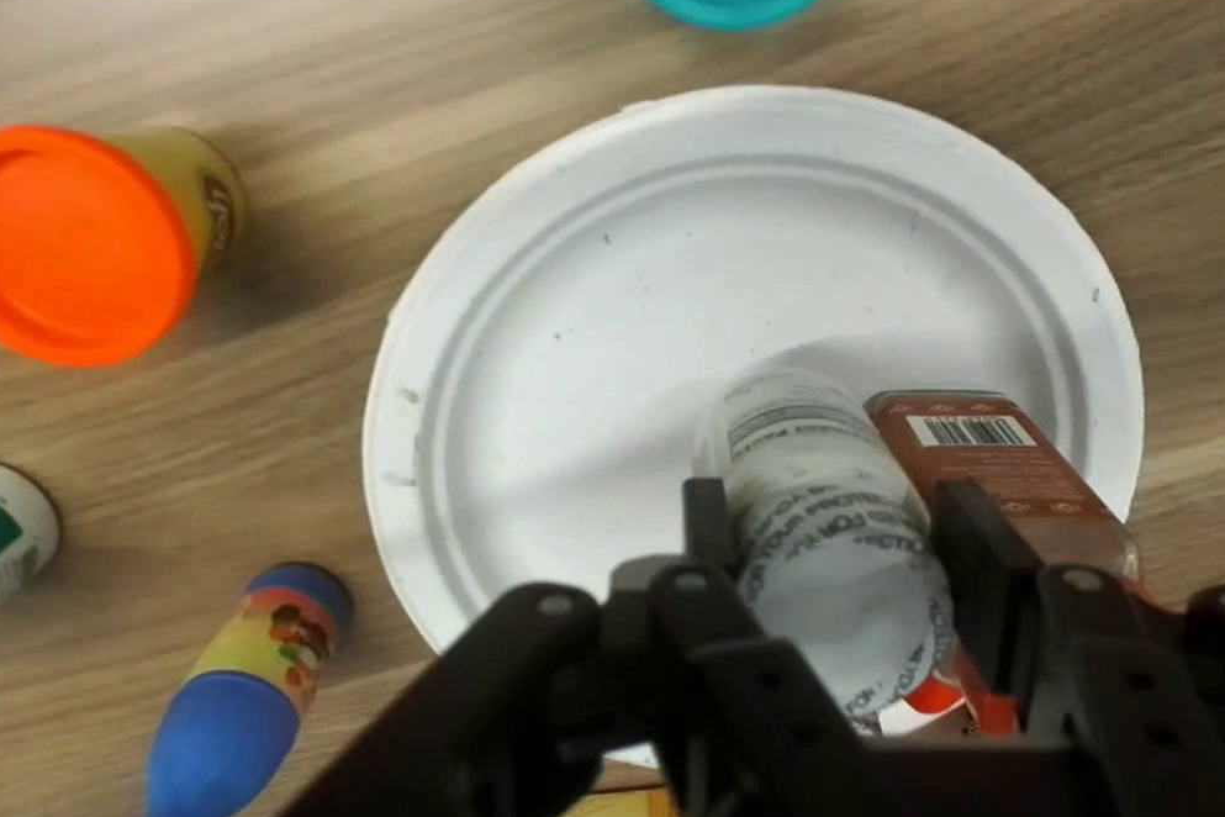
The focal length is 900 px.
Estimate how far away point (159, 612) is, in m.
0.29
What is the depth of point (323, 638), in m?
0.27
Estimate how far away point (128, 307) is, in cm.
19.4
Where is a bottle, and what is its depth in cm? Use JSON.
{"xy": [246, 695], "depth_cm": 23.3}
